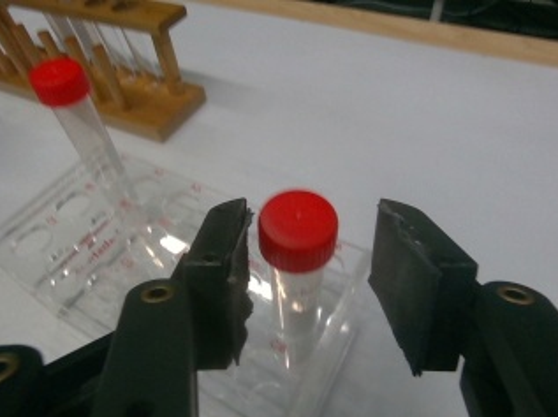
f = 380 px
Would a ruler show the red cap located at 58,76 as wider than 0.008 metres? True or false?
true
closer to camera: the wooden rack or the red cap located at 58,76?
the red cap
